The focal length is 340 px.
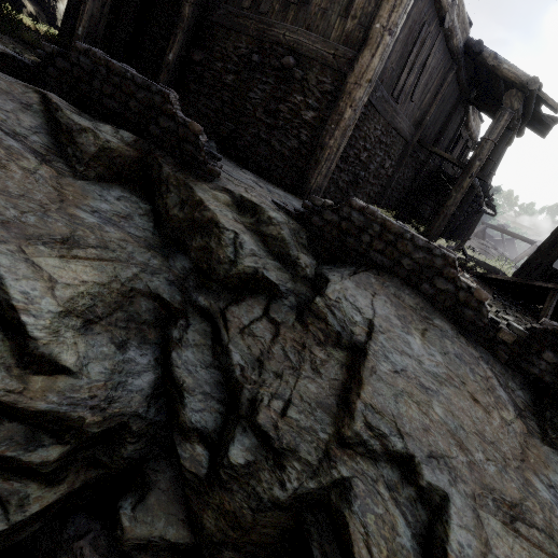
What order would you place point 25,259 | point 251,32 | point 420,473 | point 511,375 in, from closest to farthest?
point 420,473 < point 25,259 < point 511,375 < point 251,32

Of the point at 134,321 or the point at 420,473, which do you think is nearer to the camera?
the point at 420,473

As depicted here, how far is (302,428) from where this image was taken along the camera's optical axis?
3.68m

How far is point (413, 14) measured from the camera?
24.6 ft

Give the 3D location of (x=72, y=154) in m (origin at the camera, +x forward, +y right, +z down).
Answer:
(4.78, -2.69, -1.61)

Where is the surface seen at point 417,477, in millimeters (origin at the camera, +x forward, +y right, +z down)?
(3361, 1431, 2055)

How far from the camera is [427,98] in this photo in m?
10.5

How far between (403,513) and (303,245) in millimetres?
3749

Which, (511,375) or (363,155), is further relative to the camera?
(363,155)

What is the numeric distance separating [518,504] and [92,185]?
633 cm

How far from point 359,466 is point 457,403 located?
1.45 meters

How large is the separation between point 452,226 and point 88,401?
1298 cm

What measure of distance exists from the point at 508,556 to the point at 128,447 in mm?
4172

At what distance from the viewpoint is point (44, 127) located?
480 centimetres

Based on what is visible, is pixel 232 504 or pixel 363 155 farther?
pixel 363 155

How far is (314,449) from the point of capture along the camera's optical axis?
3.58 metres

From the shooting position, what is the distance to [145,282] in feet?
15.6

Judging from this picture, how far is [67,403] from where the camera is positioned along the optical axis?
11.6 feet

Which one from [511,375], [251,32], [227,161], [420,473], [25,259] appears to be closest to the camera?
[420,473]

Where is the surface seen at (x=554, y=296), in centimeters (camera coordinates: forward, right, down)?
(682, 570, 38)

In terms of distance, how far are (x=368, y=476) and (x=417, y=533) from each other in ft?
2.18

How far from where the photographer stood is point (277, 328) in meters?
4.65

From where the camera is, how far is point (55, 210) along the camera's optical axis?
4248 millimetres
